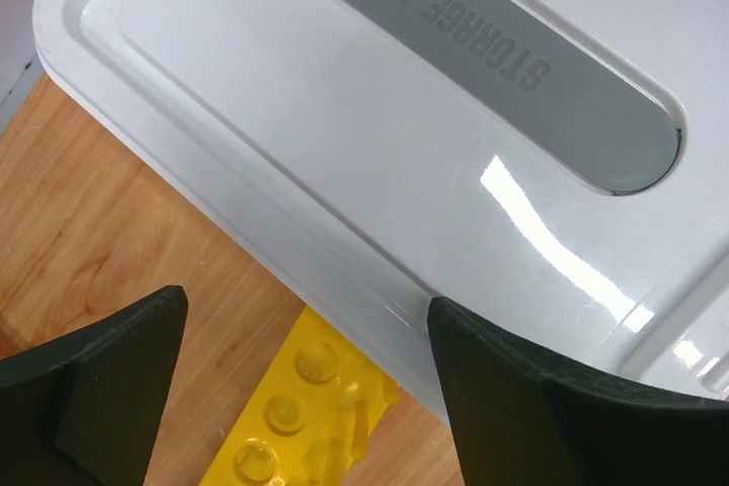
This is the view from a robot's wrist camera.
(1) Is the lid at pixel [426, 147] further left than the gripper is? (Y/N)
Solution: N
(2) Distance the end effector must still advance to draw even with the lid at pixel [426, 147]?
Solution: Around 38 mm
